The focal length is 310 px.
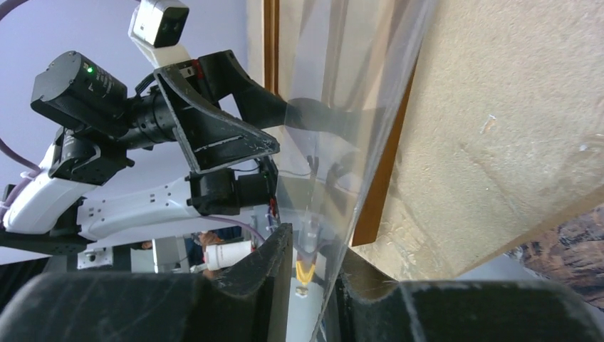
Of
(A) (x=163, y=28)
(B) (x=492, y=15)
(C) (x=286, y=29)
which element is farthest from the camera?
(C) (x=286, y=29)

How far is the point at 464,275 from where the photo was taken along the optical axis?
0.498 feet

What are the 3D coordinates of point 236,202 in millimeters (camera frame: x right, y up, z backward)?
(-130, -49, -562)

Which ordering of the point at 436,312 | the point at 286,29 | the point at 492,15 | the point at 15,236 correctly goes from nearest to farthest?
the point at 436,312, the point at 492,15, the point at 286,29, the point at 15,236

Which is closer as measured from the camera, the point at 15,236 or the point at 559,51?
the point at 559,51

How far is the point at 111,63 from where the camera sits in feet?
2.150

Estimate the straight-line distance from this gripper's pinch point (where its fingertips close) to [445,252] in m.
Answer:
0.078

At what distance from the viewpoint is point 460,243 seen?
0.152 m

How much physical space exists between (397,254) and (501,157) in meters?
0.104

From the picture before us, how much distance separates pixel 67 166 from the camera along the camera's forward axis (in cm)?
35.9

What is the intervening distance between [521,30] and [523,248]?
3.20 inches

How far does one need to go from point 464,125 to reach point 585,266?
7.0cm

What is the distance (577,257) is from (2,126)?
3.075ft

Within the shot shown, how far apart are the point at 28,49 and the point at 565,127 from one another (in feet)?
2.763

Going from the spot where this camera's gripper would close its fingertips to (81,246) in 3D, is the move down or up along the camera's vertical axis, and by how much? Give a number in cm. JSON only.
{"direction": "down", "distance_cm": 9.7}

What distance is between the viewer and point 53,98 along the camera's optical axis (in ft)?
0.920

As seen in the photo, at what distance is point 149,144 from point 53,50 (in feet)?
1.544

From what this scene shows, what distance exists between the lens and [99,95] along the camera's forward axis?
0.301m

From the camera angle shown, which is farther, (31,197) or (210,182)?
(210,182)

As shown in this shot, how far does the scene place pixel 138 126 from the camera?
334mm

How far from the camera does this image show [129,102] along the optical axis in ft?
1.082

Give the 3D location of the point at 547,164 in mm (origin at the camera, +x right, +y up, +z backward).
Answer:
(85, 4, -108)

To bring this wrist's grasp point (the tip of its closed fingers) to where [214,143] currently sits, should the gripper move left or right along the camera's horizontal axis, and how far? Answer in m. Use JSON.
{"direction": "left", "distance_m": 0.085}

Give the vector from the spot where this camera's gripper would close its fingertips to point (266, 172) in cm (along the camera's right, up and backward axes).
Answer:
(-7.9, 3.3, -45.4)

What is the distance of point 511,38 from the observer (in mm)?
115

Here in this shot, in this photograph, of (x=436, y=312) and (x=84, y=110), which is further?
(x=84, y=110)

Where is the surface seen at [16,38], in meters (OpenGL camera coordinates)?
(-0.559, 0.264, -0.589)
